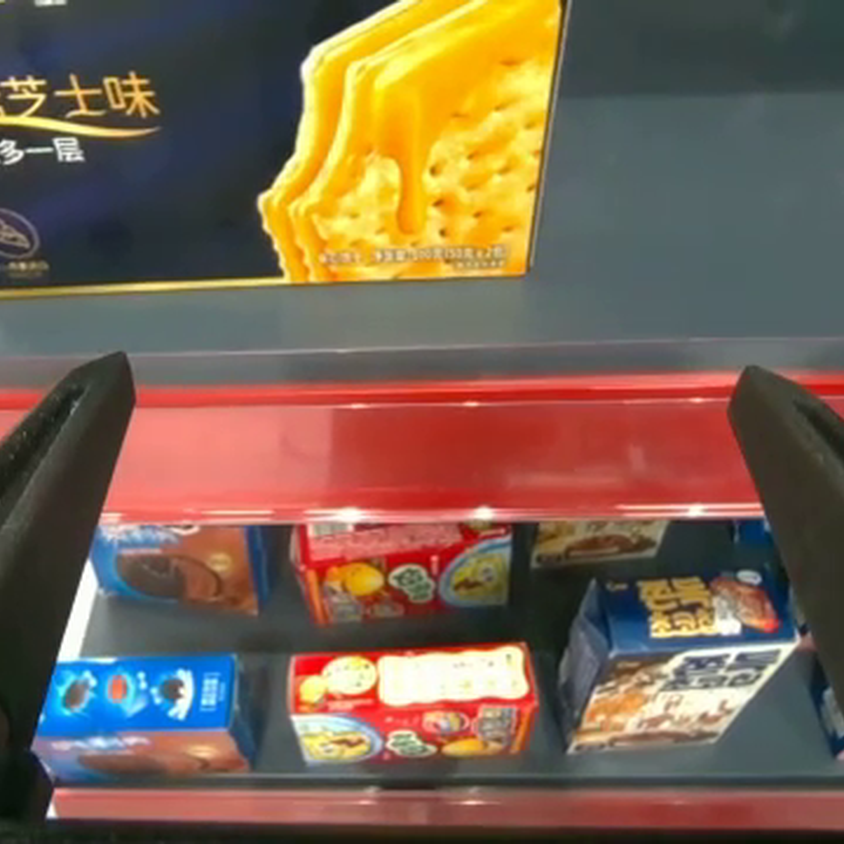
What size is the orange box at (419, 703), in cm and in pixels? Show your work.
Real size ≈ 14.6 cm
Opposite edges: (290, 711), (536, 697)
Size in the image = √((536 − 290)² + (711 − 697)²) = 246 px
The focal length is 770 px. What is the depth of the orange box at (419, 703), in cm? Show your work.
Distance from the camera = focal length × real size / size in the image = 770 × 14.6 / 246 = 45.7 cm
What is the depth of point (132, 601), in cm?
57.9
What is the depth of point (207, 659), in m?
0.467
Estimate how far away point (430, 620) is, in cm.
56.0
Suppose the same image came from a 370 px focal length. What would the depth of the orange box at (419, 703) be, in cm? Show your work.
Distance from the camera = focal length × real size / size in the image = 370 × 14.6 / 246 = 22.0 cm
